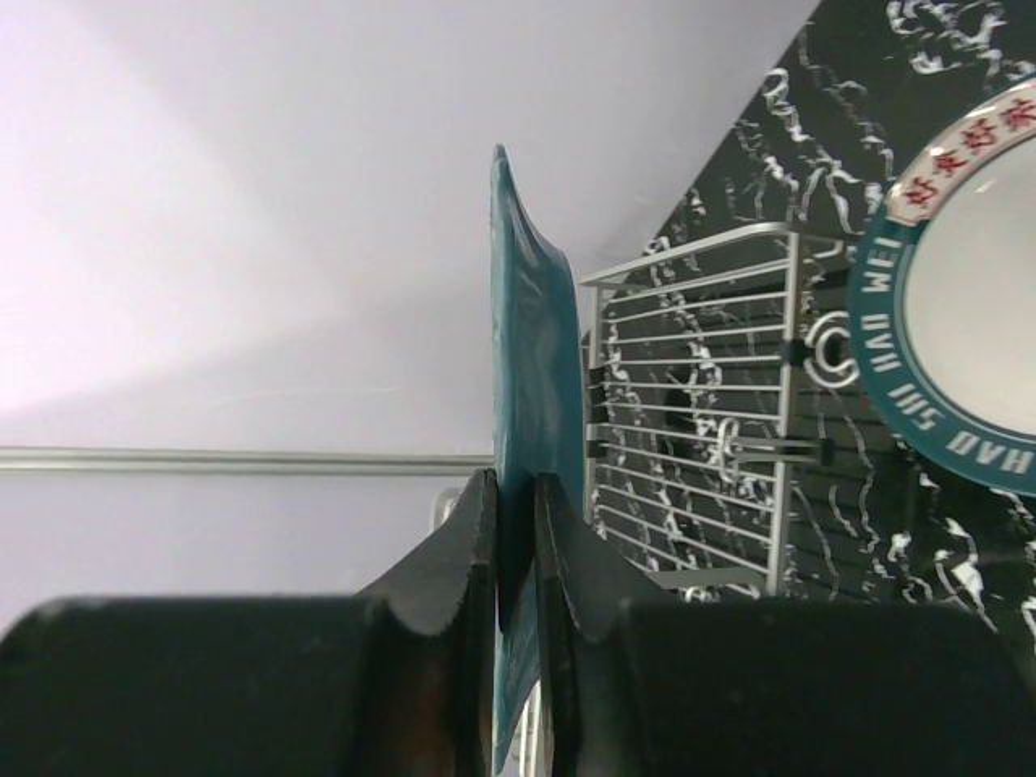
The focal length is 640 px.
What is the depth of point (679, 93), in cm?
58.1
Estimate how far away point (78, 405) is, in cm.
84.1
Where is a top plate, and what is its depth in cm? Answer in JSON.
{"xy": [944, 274], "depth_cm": 34.0}
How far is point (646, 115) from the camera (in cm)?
59.5
